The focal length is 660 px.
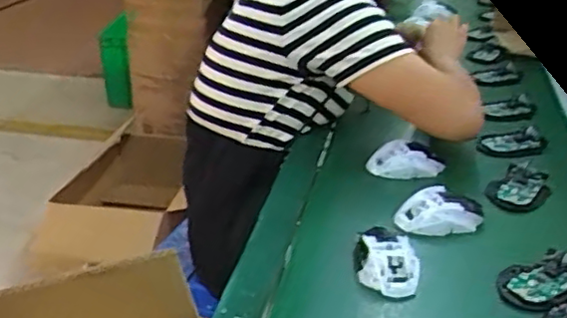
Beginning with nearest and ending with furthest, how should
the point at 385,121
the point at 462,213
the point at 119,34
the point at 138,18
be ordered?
the point at 462,213 → the point at 385,121 → the point at 138,18 → the point at 119,34

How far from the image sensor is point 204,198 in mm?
1124

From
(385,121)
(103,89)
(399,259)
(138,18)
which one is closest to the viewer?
(399,259)

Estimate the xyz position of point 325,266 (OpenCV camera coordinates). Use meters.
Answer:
(0.048, 0.123, 0.758)

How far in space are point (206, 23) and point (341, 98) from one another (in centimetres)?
108.7

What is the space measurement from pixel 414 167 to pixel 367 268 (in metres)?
0.249

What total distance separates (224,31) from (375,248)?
48.0cm

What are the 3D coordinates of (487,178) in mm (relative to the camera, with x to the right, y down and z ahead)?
(295, 29, 953)

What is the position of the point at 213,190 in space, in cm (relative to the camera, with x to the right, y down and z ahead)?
(-11.6, 5.3, 111.0)

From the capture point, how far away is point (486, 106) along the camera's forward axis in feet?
3.771

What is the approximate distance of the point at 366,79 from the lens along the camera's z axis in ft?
3.108

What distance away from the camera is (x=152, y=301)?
0.615 m

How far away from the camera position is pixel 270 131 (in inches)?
40.56

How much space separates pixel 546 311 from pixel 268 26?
539mm

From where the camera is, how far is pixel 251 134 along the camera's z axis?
103.3 cm

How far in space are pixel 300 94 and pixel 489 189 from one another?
1.021ft

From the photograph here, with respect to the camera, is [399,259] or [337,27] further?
[337,27]

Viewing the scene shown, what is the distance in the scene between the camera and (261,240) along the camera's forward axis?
786mm

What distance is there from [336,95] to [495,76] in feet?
1.525

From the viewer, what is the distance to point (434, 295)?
2.355ft

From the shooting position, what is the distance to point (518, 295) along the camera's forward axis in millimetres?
704

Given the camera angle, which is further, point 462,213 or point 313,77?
point 313,77

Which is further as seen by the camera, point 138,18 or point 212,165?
point 138,18
